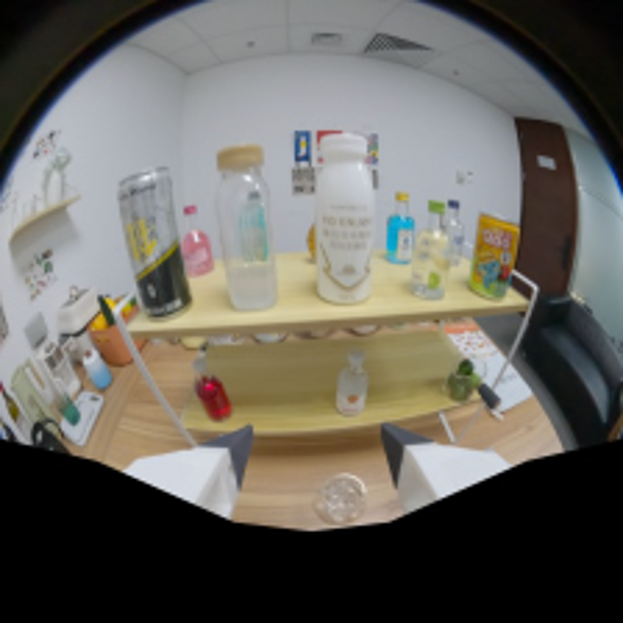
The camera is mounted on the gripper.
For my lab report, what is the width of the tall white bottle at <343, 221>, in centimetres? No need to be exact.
From the image, the width of the tall white bottle at <343, 221> is estimated at 5 cm.
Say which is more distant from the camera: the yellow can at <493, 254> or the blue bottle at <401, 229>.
Looking at the yellow can at <493, 254> and the blue bottle at <401, 229>, the one further back is the blue bottle.
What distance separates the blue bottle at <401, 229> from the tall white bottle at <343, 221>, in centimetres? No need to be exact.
Straight-line distance, the blue bottle at <401, 229> to the tall white bottle at <343, 221>: 15 cm.
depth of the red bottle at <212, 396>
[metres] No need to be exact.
The depth of the red bottle at <212, 396> is 0.27 m.
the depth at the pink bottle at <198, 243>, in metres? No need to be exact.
The pink bottle at <198, 243> lies at roughly 0.29 m from the camera.
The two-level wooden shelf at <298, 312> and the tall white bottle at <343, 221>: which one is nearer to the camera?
Checking the two-level wooden shelf at <298, 312> against the tall white bottle at <343, 221>, the one with less depth is the tall white bottle.
